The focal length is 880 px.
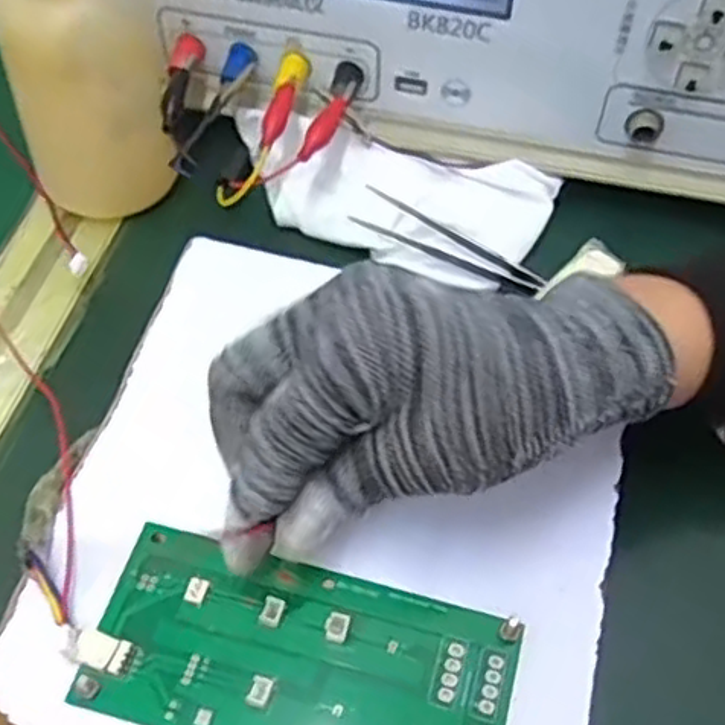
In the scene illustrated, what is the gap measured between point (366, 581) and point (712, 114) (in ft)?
0.820

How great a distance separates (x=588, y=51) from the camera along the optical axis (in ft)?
1.546

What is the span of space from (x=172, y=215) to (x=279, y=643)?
0.217m

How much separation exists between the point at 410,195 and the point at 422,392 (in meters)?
0.180

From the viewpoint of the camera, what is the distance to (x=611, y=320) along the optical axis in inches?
10.72

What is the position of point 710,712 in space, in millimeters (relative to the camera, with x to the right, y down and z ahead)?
(123, 123, 294)

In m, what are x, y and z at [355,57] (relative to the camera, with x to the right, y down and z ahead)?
(-0.003, -0.134, 0.407)

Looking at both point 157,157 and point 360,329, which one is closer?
point 360,329

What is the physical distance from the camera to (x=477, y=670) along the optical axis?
27.6cm

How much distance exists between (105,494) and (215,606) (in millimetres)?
61

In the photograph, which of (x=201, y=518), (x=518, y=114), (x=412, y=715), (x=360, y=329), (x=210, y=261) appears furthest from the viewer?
(x=518, y=114)

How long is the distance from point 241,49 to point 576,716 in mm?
314

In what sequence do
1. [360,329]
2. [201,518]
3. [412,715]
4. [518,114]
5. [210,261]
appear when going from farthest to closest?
[518,114] → [210,261] → [201,518] → [412,715] → [360,329]

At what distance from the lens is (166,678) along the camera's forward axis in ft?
0.894

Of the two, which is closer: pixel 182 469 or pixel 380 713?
pixel 380 713

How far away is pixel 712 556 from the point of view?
343 millimetres

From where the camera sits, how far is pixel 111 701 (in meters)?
0.268

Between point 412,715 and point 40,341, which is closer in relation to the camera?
point 412,715

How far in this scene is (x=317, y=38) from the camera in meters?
0.405

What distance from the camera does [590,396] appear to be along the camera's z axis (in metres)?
0.262

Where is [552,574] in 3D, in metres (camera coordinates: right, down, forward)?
(0.066, 0.074, 0.299)

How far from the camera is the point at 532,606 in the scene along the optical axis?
29.1 centimetres
